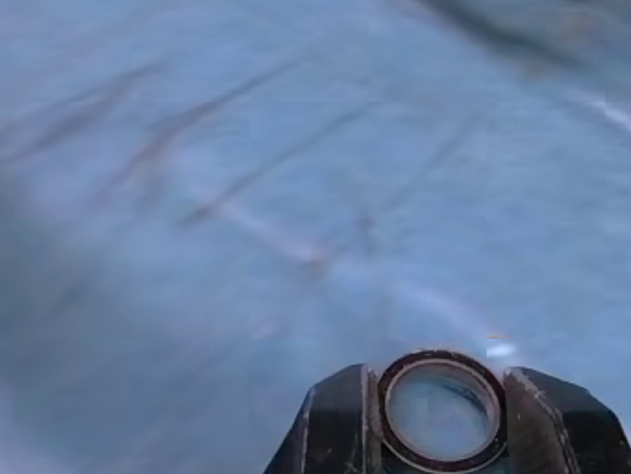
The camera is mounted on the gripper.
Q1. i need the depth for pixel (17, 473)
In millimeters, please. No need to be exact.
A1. About 99 mm

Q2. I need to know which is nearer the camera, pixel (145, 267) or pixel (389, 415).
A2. Pixel (389, 415)

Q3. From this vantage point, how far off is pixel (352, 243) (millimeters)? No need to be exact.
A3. About 127 mm

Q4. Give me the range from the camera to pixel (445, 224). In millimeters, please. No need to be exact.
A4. About 129 mm

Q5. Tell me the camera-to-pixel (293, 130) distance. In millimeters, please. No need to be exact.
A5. About 148 mm

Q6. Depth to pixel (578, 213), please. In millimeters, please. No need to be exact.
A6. About 131 mm

